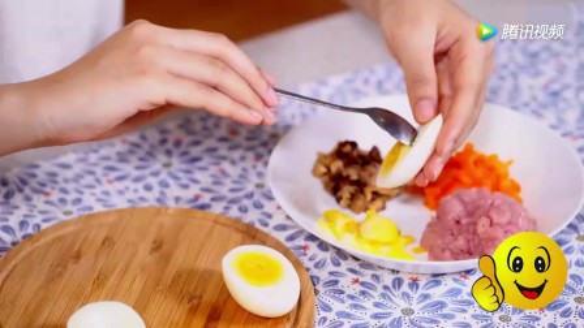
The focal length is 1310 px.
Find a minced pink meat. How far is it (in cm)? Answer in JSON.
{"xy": [473, 224], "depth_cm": 87.0}
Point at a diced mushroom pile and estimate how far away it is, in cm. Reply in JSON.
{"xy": [353, 177], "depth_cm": 94.9}
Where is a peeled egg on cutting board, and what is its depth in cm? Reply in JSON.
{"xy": [261, 280], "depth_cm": 82.2}
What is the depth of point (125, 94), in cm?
82.9
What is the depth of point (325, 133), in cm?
101.2
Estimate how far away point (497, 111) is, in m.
1.016
